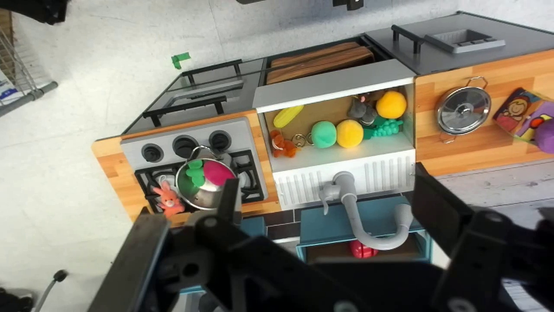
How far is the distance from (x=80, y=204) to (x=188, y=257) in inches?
68.71

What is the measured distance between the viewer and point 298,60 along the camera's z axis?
3.400ft

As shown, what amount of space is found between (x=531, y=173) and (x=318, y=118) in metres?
0.499

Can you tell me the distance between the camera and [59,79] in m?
1.255

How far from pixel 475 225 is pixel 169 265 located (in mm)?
105

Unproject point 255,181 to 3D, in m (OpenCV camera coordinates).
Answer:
(-0.054, 0.057, 0.753)

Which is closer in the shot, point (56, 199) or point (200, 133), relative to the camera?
point (200, 133)

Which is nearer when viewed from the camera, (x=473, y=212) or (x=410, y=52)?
(x=473, y=212)

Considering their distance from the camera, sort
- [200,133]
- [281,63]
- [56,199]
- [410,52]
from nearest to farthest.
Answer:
[200,133], [410,52], [281,63], [56,199]

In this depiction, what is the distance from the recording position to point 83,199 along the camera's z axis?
5.099 feet

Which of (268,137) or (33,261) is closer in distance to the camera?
(268,137)

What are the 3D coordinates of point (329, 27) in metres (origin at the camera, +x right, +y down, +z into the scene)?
(0.188, -0.476, 1.167)

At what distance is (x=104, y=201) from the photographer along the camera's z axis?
1.553 meters

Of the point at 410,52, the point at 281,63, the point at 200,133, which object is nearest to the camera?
the point at 200,133

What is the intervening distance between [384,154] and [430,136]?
0.339 feet

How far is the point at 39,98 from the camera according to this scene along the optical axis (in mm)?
1181

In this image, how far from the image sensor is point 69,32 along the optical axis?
116.6 cm

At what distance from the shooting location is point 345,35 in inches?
46.36

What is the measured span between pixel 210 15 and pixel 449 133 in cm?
88.7

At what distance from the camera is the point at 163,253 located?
0.322 ft

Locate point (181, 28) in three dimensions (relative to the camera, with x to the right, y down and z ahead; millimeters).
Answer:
(-350, -466, 1154)

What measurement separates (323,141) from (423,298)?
70.8 centimetres

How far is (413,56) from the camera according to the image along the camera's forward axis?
77.3 cm
